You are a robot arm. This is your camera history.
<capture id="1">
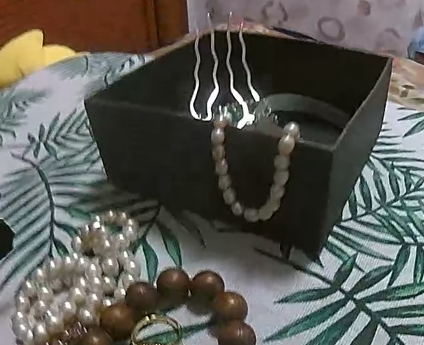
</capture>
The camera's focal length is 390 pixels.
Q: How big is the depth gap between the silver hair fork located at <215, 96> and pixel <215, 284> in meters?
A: Approx. 0.106 m.
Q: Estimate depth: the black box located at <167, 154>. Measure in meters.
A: Approx. 0.182 m.
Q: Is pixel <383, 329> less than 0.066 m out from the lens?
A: No.
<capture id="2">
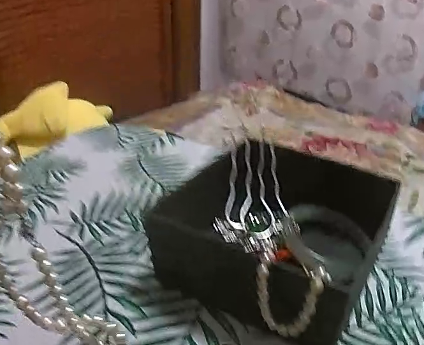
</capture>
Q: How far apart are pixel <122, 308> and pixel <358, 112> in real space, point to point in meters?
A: Approx. 2.069 m.
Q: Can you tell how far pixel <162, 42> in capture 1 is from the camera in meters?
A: Approx. 1.479 m.
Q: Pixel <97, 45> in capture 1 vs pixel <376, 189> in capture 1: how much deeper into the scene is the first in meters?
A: Approx. 0.994 m.
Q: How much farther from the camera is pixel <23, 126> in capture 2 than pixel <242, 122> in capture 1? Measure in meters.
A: 0.475 m.
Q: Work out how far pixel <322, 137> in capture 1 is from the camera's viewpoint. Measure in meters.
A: Approx. 0.248 m.
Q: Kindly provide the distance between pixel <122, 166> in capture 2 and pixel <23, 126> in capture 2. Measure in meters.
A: Approx. 0.413 m.
